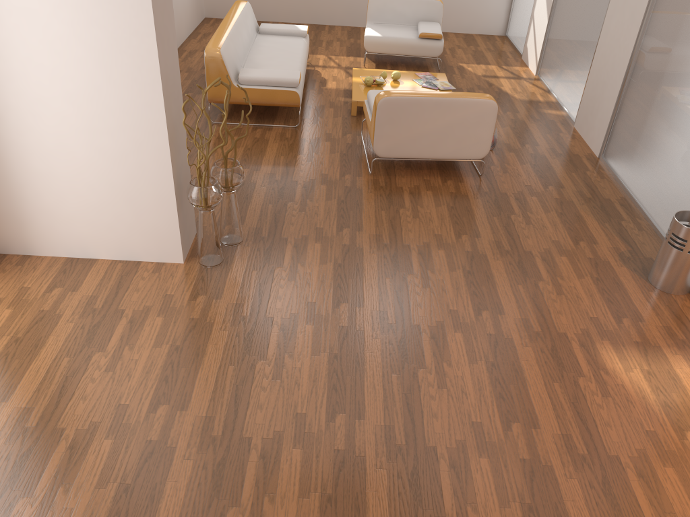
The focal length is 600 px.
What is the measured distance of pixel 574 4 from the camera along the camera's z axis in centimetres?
600

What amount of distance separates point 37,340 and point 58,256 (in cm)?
75

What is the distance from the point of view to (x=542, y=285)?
3616mm

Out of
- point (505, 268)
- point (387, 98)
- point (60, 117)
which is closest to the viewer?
point (60, 117)

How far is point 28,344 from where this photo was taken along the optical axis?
117 inches

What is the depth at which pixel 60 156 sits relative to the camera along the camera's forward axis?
3215 mm

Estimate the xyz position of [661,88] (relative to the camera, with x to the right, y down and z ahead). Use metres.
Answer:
(2.26, -1.22, 4.27)

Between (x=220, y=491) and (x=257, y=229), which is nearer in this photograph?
(x=220, y=491)

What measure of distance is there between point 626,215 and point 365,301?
7.39 feet

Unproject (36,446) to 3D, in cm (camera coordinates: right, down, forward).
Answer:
(-128, 78, 249)

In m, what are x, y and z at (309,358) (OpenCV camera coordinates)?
(-0.18, 0.50, 3.00)

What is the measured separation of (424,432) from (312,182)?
7.87 ft

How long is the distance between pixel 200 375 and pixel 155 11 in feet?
5.73

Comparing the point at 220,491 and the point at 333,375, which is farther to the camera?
the point at 333,375

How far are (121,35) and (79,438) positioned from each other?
1857mm

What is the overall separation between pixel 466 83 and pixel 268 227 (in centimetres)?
372

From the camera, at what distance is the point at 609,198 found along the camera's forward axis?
459 centimetres

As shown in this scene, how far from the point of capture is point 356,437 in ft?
8.59

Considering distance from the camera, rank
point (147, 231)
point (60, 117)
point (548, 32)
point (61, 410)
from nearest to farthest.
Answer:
point (61, 410) → point (60, 117) → point (147, 231) → point (548, 32)

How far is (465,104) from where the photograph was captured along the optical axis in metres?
4.38

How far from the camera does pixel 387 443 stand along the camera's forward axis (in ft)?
8.53

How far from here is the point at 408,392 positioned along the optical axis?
2.85 metres

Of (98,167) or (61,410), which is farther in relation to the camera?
(98,167)
